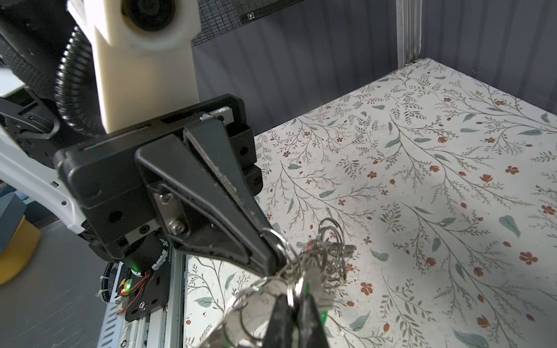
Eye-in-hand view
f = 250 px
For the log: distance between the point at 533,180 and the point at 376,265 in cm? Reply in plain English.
Estimated: 26.7cm.
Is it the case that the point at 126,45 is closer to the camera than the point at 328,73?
Yes
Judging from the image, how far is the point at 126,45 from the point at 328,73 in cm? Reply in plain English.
approx 69.2cm
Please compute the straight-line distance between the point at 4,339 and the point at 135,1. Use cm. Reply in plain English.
Best guess: 70.5cm.
